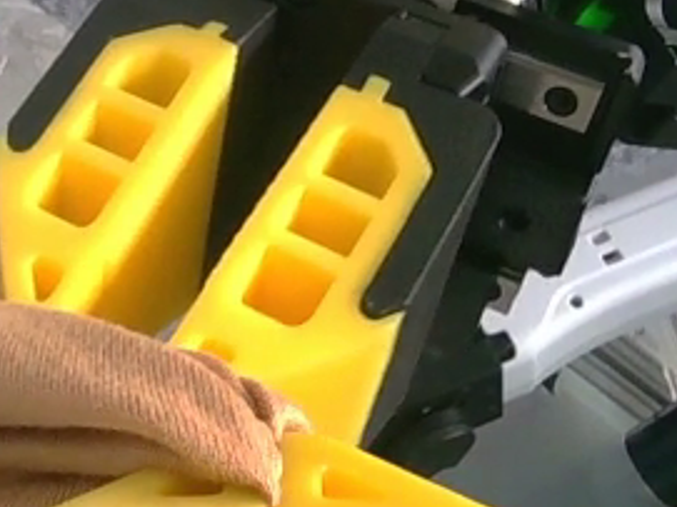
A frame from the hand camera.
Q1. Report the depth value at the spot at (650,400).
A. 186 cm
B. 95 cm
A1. B

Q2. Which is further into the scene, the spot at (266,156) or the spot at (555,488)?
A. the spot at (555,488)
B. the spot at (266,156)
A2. A

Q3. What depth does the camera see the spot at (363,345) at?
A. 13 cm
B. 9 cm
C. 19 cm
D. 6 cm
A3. A

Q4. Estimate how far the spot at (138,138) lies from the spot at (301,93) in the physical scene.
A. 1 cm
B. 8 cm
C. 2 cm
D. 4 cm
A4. D

